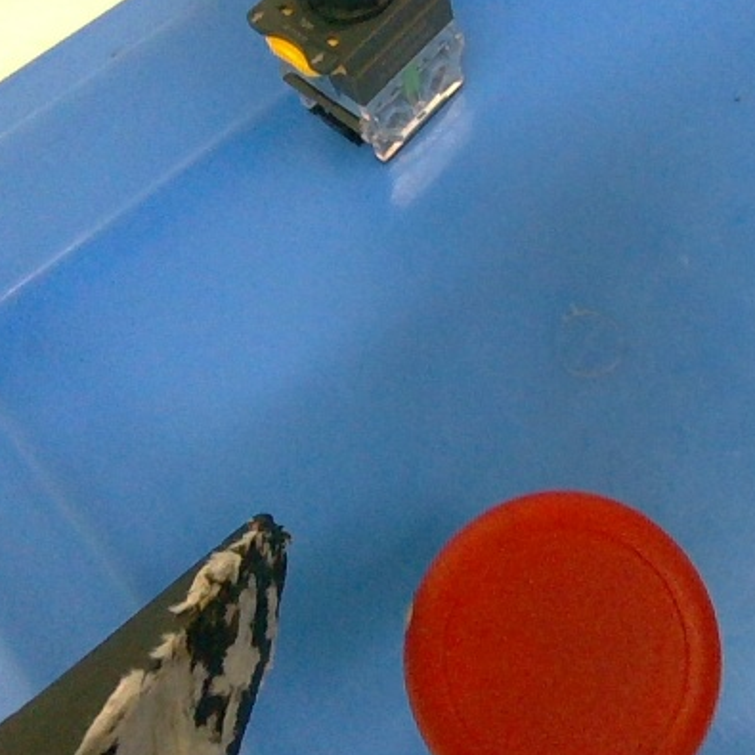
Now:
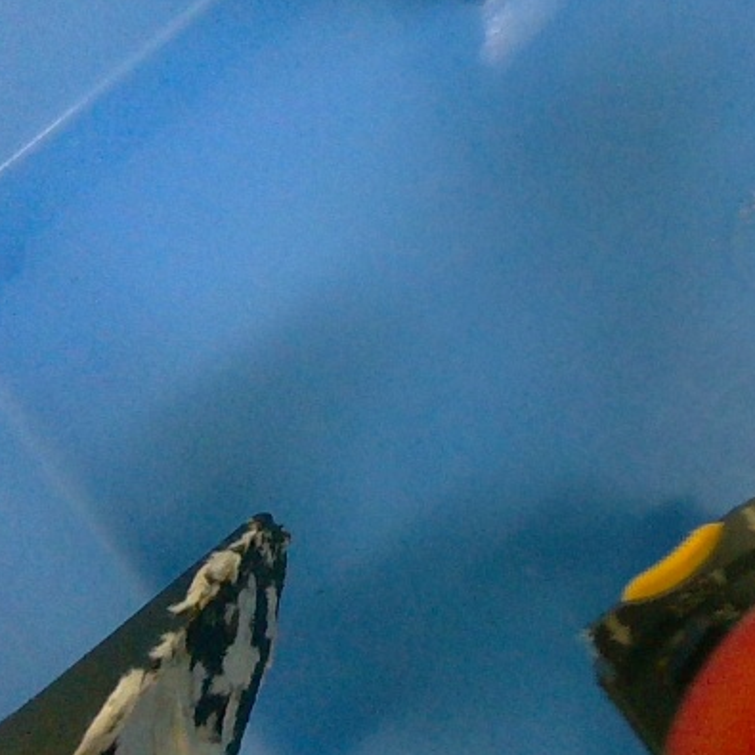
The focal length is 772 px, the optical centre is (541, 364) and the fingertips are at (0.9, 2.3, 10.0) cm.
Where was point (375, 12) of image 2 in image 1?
[311, 171]
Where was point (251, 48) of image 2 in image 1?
[218, 194]
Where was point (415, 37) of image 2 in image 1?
[339, 190]
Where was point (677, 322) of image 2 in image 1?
[514, 394]
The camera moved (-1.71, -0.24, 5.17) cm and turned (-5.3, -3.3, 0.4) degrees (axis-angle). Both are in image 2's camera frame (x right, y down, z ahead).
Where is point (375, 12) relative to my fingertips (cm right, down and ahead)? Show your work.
Match in image 1: (311, 171)
Lens distortion: small
Corrected for the turn = (311, 171) rotated by (5.3, 3.3, -0.4) degrees = (351, 98)
Shift in y = 98 - 12 = 86 px
Pixels from centre = 98 - 364 = -266 px
Depth = (focal length × move down - pixels from centre × move ahead) / shift = (772 × (-0.24) - (-266) × 5.17) / 86 = (-185.28 - (-1375.22)) / 86 = 1189.94 / 86 = 13.8 cm
Right of the camera = (x - centre x) × depth / focal length = (375 - 541) × 13.8 / 772 = -3.0 cm
Down from the camera = (y - centre y) × depth / focal length = (12 - 364) × 13.8 / 772 = -6.3 cm
From the fingertips = (right, down, depth) - fingertips = (-3.0, -6.3, 13.8) - (0.9, 2.3, 10.0) = (-3.9, -8.6, 3.8) cm
Between the fingers? no
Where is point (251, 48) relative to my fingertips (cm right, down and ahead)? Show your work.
Match in image 1: (218, 194)
Lens distortion: small
Corrected for the turn = (218, 194) rotated by (5.3, 3.3, -0.4) degrees = (260, 124)
Shift in y = 124 - 48 = 76 px
Pixels from centre = 124 - 364 = -240 px
Depth = (focal length × move down - pixels from centre × move ahead) / shift = (772 × (-0.24) - (-240) × 5.17) / 76 = (-185.28 - (-1240.8)) / 76 = 1055.52 / 76 = 13.9 cm
Right of the camera = (x - centre x) × depth / focal length = (251 - 541) × 13.9 / 772 = -5.2 cm
Down from the camera = (y - centre y) × depth / focal length = (48 - 364) × 13.9 / 772 = -5.7 cm
From the fingertips = (right, down, depth) - fingertips = (-5.2, -5.7, 13.9) - (0.9, 2.3, 10.0) = (-6.1, -8.0, 3.9) cm
Between the fingers? no
